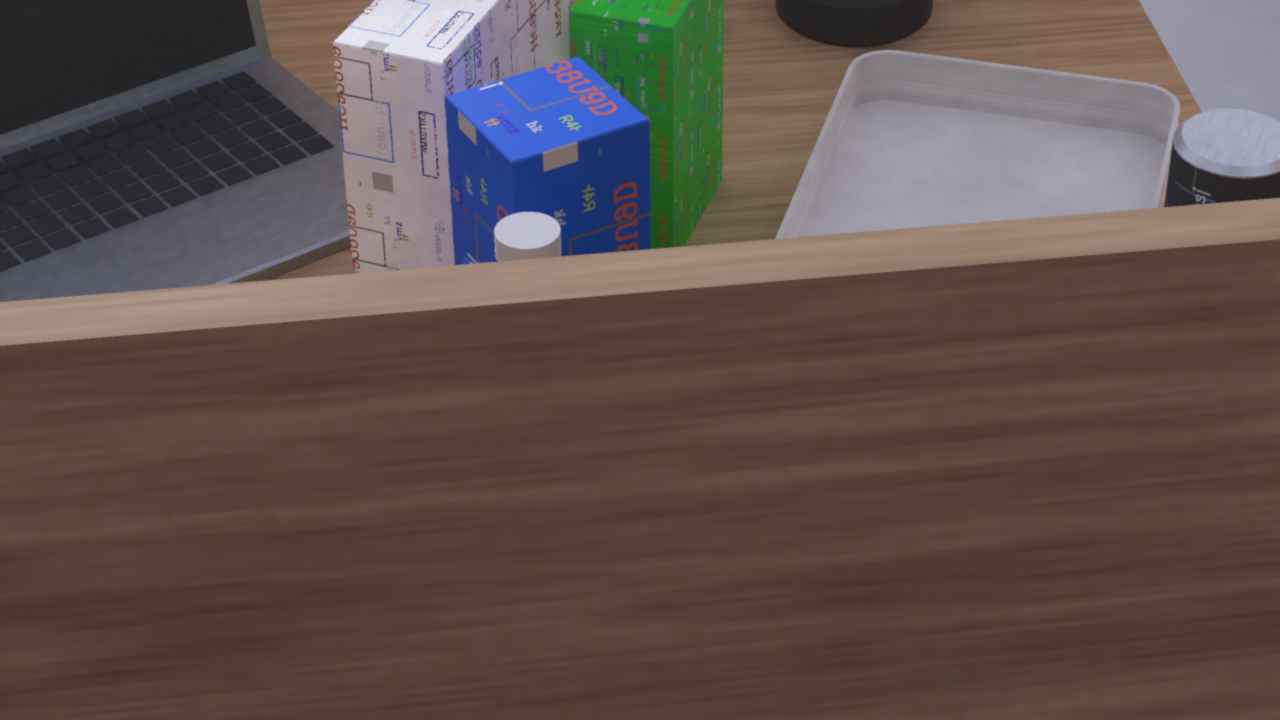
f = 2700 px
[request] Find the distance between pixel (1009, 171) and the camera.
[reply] approx. 1.64 m
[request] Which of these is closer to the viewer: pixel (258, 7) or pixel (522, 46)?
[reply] pixel (522, 46)
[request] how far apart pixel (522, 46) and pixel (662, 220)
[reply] approx. 0.16 m
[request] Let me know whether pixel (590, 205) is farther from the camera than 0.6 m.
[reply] yes
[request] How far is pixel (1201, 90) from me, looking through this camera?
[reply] approx. 3.13 m
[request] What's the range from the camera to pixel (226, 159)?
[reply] approx. 1.64 m
